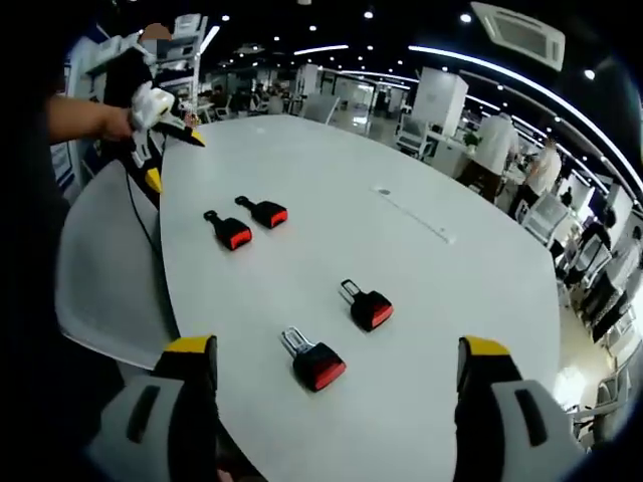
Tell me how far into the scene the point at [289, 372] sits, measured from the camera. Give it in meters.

about 0.22 m

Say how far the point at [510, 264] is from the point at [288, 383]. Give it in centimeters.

about 64 cm

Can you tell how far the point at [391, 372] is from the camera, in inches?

about 9 in

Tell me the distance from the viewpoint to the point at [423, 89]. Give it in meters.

about 3.93 m

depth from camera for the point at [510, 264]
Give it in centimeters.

about 46 cm

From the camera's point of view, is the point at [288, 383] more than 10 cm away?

yep

